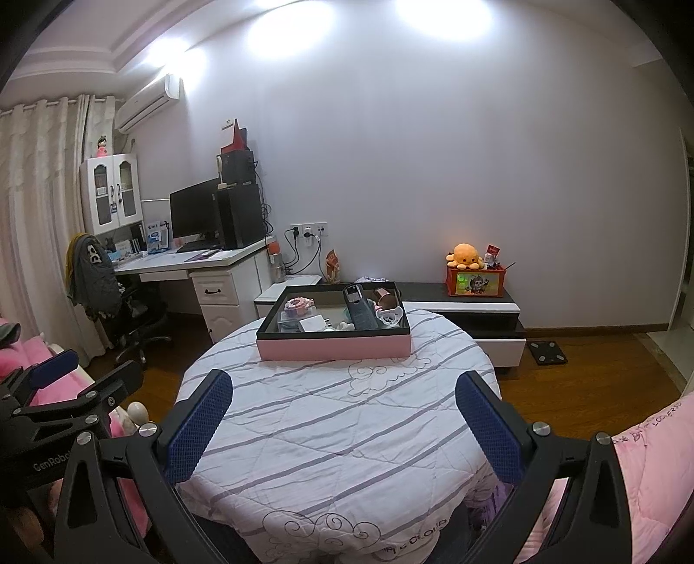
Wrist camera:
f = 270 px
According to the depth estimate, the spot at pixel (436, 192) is 1.41 m from the camera.
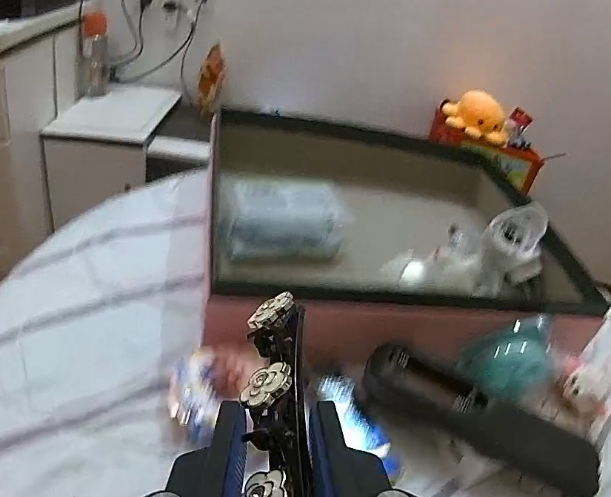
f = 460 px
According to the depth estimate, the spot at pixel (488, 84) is 1.35 m from the camera.
